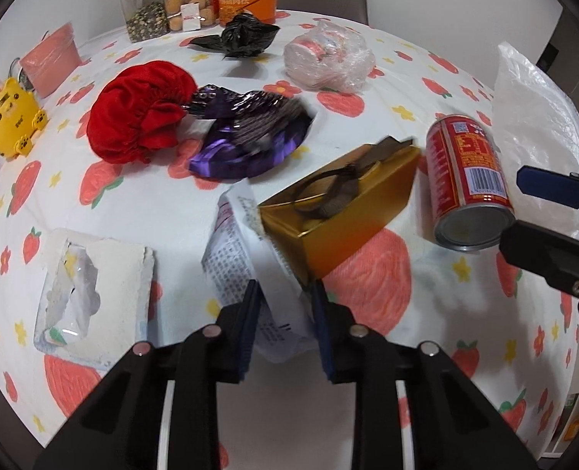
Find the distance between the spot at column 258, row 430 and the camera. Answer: 9.7 centimeters
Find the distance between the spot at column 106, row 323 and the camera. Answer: 8.8 centimeters
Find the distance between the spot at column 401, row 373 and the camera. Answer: 6.4 centimeters
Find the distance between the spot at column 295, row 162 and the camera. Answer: 16.3 centimeters
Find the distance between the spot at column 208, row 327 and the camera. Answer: 7.8 centimeters
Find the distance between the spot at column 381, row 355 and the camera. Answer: 6.4 centimeters
